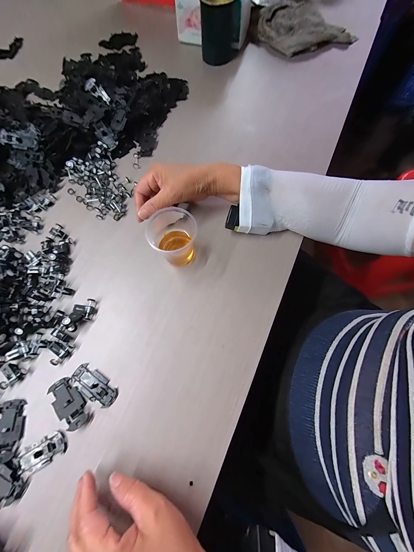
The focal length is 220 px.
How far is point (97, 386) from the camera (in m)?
0.289
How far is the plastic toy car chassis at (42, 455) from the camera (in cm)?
26.7
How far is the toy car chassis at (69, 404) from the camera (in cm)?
28.2
